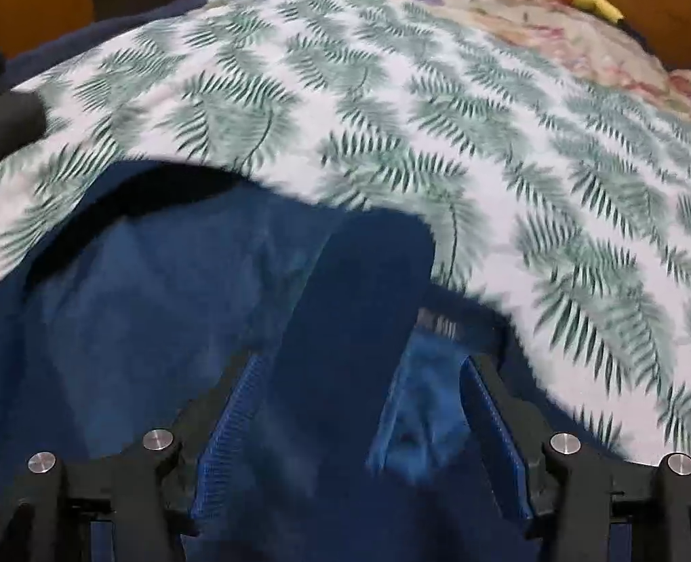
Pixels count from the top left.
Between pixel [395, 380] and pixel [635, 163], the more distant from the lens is pixel [635, 163].
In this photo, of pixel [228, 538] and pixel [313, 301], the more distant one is pixel [313, 301].
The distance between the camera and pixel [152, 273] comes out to 9.2 inches.
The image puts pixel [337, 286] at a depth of 9.8 inches.
